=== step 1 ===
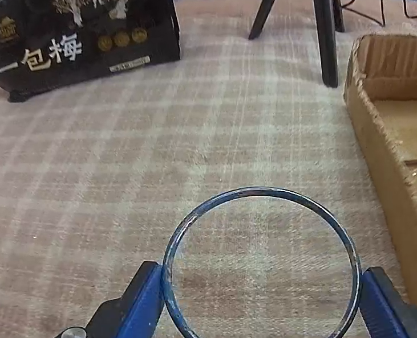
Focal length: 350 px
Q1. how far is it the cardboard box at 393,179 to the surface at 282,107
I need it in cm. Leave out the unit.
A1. 14.7

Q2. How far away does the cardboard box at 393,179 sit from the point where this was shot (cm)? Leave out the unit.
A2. 16.5

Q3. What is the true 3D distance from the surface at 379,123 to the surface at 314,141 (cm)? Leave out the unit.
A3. 9.1

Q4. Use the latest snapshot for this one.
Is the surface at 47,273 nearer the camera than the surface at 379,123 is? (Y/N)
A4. N.

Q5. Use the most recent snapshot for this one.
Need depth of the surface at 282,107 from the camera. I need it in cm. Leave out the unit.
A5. 29.6

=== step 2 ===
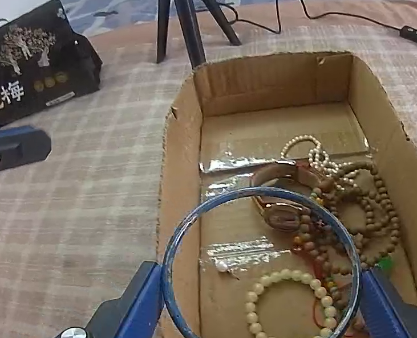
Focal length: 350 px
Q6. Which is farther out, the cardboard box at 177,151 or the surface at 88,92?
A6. surface at 88,92

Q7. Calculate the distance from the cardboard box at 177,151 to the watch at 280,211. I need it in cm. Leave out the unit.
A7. 9.5

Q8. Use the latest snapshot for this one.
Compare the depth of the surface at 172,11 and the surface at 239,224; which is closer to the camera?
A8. surface at 239,224

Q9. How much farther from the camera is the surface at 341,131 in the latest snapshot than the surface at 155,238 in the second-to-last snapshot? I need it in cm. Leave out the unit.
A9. 9.4

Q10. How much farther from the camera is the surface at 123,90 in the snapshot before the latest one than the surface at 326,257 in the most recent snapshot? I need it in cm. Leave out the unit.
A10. 12.5

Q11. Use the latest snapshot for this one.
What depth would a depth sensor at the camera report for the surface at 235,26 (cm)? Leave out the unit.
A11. 51.9

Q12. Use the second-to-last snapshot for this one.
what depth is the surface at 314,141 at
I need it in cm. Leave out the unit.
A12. 26.4

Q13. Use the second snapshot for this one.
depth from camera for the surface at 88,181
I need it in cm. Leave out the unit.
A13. 35.5

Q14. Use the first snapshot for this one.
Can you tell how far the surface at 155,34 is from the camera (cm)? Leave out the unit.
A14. 35.8

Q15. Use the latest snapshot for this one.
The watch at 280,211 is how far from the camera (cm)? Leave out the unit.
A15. 25.0

